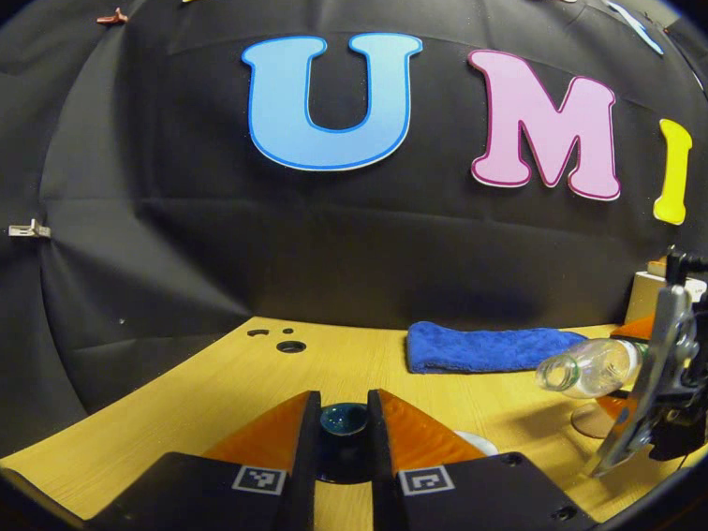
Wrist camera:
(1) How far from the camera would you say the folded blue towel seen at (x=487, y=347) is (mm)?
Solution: 476
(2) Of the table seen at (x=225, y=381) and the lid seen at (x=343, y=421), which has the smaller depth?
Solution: lid
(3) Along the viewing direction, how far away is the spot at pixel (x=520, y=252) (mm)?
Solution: 485
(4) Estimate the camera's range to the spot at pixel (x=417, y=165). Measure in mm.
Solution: 458
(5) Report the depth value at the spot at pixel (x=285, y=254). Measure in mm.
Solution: 546
